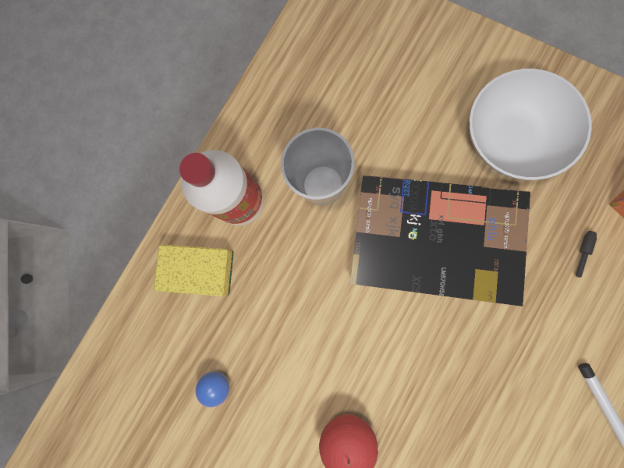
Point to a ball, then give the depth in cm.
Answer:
(212,389), 42.3 cm

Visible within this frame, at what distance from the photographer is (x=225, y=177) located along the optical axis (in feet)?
1.203

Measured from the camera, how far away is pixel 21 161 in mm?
1551

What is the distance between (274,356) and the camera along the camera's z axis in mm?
458

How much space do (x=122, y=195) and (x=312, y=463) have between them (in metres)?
1.372

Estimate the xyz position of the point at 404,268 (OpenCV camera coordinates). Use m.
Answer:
(0.108, 0.040, 0.428)

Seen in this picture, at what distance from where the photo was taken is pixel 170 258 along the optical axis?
17.97 inches

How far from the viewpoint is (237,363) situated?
0.462 m

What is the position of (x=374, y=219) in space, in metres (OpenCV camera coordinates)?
(0.075, -0.017, 0.438)

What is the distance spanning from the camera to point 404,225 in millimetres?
434

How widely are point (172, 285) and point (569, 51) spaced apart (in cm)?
166.1

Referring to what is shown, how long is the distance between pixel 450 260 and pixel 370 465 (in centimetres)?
23.7

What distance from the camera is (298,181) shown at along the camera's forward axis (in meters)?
0.446

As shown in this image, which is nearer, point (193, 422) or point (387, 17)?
point (193, 422)

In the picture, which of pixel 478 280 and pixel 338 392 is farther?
pixel 338 392

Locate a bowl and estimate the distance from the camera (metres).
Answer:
(530,124), 0.459 metres

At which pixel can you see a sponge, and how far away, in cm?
[193,270], 45.2 cm

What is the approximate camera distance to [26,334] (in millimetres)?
1453

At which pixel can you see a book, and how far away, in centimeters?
(441, 239), 42.8 centimeters

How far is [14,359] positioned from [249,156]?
156.3cm

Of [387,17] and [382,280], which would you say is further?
[387,17]
